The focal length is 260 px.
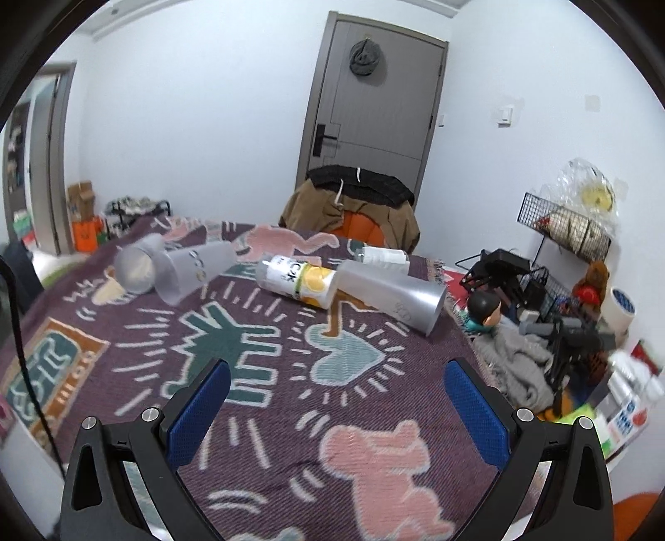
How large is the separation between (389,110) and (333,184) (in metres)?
0.909

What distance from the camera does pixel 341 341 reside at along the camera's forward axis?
352mm

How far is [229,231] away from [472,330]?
556 mm

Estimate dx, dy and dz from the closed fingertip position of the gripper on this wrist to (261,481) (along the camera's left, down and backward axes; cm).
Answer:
(6.7, 13.5, -4.1)

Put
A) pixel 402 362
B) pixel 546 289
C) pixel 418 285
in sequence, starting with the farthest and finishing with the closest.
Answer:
pixel 546 289 > pixel 418 285 > pixel 402 362

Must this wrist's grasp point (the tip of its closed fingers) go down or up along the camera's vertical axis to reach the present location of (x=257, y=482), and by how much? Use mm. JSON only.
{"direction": "down", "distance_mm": 135}

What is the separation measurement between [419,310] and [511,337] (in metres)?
0.177

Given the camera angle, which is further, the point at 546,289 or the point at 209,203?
the point at 209,203

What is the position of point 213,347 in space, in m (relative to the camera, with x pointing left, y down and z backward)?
(0.157, 0.078, -0.296)

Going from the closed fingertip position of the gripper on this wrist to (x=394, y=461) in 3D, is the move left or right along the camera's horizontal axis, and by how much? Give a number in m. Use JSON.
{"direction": "right", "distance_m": 0.056}

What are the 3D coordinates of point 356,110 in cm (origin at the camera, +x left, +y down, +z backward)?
(-13.8, -118.0, -142.7)

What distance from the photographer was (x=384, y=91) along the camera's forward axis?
1352 millimetres

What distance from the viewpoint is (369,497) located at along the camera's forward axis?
0.171 meters

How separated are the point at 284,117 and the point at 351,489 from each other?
185.4cm

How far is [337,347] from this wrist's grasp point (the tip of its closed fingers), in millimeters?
215

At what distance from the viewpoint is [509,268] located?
452mm

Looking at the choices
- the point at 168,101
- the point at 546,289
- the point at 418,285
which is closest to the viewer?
the point at 418,285

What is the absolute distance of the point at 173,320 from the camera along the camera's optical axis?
318 mm

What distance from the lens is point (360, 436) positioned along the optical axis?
0.224 meters

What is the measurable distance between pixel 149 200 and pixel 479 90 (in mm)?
2328

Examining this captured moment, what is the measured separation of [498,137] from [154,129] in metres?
2.255

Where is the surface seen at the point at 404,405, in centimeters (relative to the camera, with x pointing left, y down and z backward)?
(-7.8, 13.8, -26.6)

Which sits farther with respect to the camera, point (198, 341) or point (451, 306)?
point (451, 306)

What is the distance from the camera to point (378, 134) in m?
1.522

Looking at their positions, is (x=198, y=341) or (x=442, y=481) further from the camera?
(x=198, y=341)

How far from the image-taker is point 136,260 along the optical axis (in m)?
0.330

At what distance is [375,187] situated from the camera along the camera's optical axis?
1.066 metres
